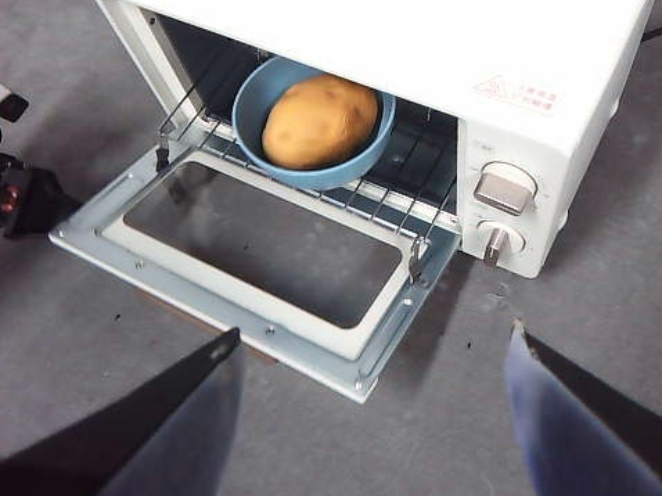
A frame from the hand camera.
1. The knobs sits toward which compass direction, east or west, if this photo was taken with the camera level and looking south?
West
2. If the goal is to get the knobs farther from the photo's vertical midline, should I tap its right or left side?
Left
